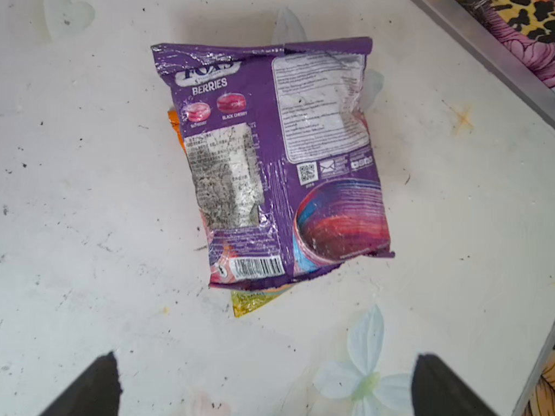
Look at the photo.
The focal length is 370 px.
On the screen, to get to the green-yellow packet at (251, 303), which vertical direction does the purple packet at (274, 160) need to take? down
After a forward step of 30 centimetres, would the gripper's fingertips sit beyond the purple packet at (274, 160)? yes
